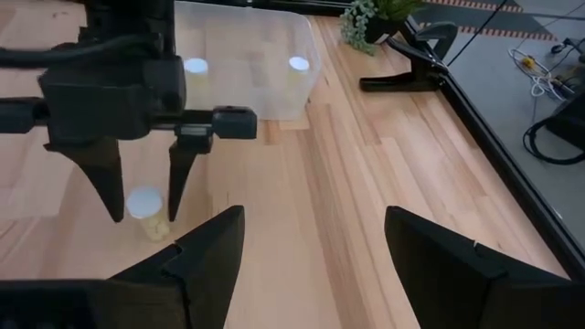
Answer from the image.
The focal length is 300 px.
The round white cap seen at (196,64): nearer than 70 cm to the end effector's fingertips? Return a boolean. true
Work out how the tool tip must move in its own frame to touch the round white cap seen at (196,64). 12.1 cm to the left, 4.6 cm up and 26.8 cm forward
